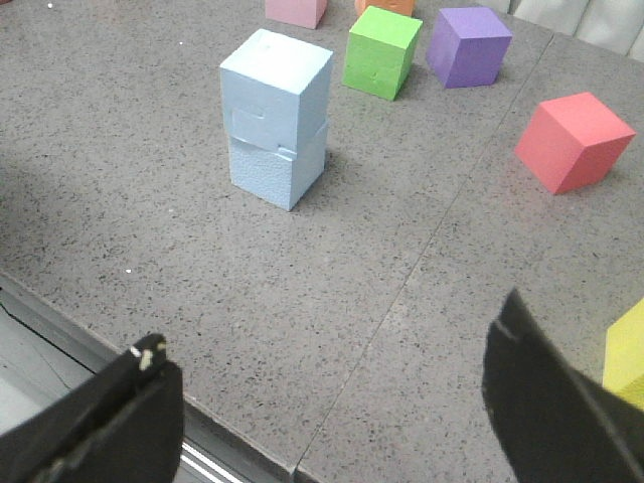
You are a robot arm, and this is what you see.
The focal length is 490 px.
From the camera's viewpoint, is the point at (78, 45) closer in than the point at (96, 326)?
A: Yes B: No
B
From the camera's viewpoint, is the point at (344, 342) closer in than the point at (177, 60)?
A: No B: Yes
B
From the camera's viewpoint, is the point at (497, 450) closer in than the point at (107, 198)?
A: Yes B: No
A
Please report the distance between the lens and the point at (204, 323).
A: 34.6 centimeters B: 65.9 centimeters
A
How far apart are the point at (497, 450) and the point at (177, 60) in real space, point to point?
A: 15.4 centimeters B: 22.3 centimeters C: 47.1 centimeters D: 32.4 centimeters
C
